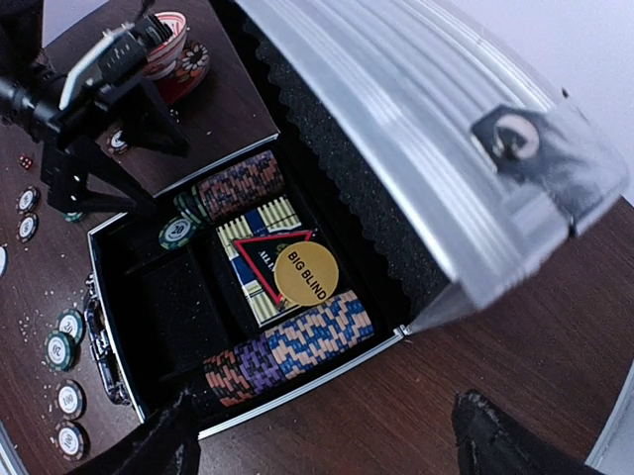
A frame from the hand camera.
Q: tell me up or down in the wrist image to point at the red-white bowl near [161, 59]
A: Up
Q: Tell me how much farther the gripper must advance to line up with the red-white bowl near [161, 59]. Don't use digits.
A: Three hundred twenty-three millimetres
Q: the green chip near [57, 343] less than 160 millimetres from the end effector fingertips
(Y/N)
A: N
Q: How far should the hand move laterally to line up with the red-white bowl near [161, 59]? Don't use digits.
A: One hundred ninety-two millimetres to the left
